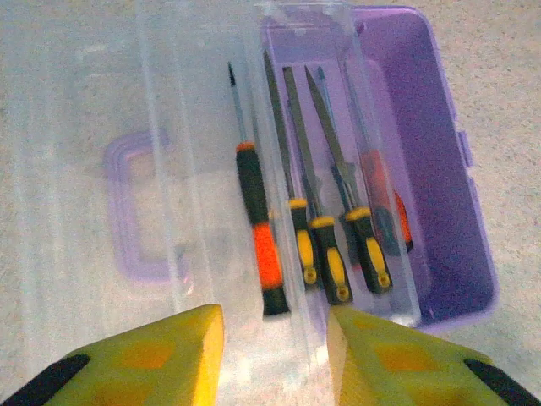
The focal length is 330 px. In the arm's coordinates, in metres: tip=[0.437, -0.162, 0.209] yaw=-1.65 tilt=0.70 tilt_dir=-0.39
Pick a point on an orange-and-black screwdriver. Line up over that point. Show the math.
Orange-and-black screwdriver: pixel (259, 228)
Going straight down, the gripper lands at: (219, 284)
Offset right in the picture ≈ 0.011 m
Offset up in the picture ≈ 0.035 m
Picture right, in the arm's axes = (cos(yaw), sin(yaw)) = (cos(-1.65), sin(-1.65)) = (-0.079, -0.997)
Picture up, in the arm's axes = (-sin(yaw), cos(yaw)) = (0.997, -0.079)
Move = offset right × picture right + offset up × picture up = 0.011 × (-0.079, -0.997) + 0.035 × (0.997, -0.079) = (0.034, -0.014) m
Target = tip + move = (0.437, -0.162) + (0.034, -0.014) = (0.471, -0.176) m
Distance to move = √(0.034² + (-0.014)²) = 0.037 m
Lined up to begin with (within 0.02 m)? 0.037 ≥ 0.02, so no
